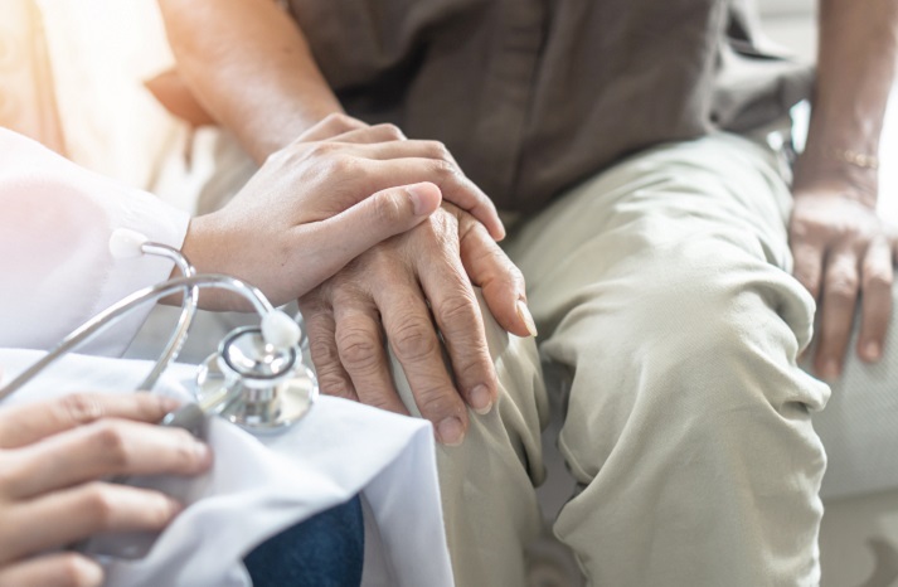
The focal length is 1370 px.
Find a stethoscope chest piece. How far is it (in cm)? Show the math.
Position in the image: (256, 383)
Opposite edges: (200, 367), (315, 398)
Size in pixels = √((315 − 200)² + (398 − 367)²) = 119 px
Physical size ≈ 4.6 cm
Distance from the camera = focal length × physical size ÷ size in pixels = 1370 × 4.6 ÷ 119 = 53.0 cm
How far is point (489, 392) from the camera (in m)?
0.610
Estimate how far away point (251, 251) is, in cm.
64.2
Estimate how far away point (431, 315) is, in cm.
63.3
